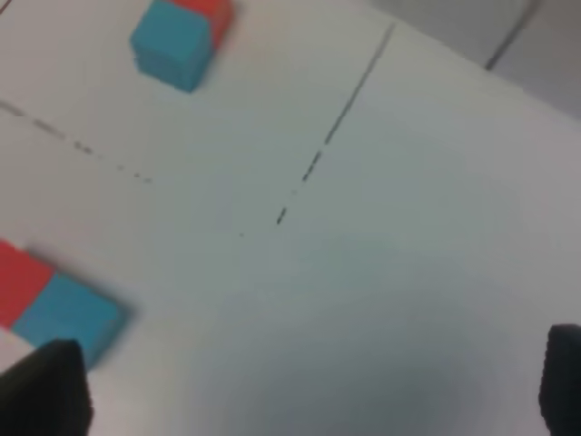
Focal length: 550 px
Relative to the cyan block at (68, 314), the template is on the right in the image.
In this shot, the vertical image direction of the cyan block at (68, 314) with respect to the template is down.
